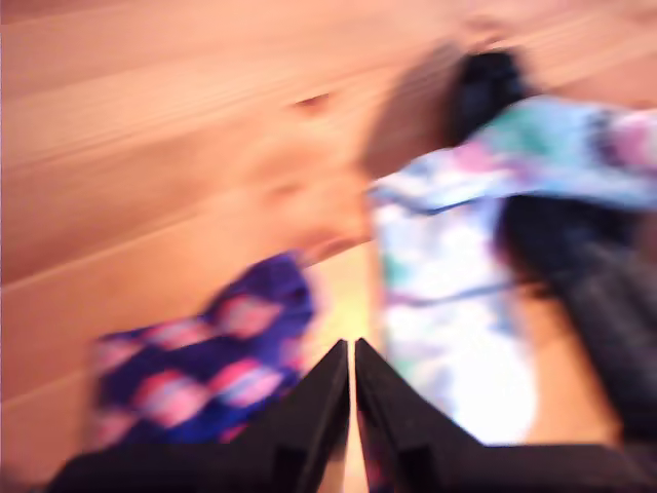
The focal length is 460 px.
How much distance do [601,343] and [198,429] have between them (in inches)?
8.20

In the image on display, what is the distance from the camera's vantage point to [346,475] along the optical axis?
20.7cm

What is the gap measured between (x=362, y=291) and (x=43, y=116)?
0.608 ft

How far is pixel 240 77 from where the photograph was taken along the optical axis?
0.271m

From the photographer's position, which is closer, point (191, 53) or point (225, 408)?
point (225, 408)

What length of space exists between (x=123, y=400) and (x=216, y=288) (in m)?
0.067

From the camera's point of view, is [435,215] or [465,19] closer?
[435,215]

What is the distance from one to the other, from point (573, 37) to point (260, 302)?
31.8cm

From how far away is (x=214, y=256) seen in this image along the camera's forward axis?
0.753 feet

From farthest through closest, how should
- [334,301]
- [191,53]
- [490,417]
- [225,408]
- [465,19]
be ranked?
[465,19], [191,53], [334,301], [490,417], [225,408]

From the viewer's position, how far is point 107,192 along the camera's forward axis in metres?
0.230

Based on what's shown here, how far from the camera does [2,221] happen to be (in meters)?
0.215

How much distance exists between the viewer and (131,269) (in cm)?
21.9

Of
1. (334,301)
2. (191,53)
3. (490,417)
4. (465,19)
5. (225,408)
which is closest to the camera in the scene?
(225,408)

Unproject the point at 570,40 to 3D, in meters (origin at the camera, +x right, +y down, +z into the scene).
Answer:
(0.170, -0.159, 0.344)

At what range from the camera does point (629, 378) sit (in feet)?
0.796

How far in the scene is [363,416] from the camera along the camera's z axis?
0.109 m

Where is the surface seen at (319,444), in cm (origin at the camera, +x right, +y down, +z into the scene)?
(-0.4, 3.3, 8.3)

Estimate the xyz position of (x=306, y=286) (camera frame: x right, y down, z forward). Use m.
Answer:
(-0.014, 0.013, 0.199)

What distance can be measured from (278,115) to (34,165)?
126mm

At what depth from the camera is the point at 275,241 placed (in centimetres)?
23.9

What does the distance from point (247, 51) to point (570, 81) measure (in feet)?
0.729
